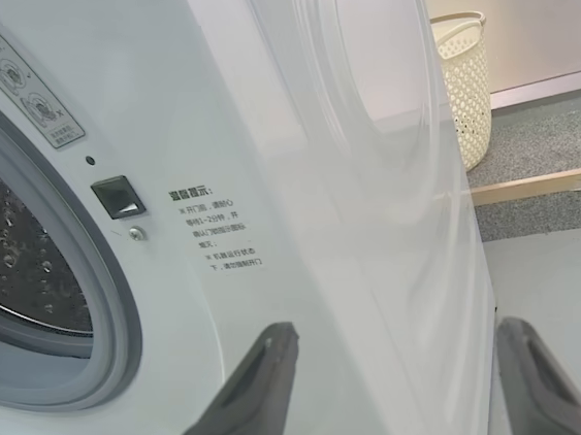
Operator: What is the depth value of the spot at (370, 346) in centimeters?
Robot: 30.7
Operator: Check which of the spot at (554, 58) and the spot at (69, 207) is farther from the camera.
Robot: spot at (554, 58)
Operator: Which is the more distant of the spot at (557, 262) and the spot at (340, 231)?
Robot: spot at (557, 262)
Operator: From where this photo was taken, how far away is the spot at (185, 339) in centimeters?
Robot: 35.4
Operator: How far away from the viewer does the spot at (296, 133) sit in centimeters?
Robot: 26.5
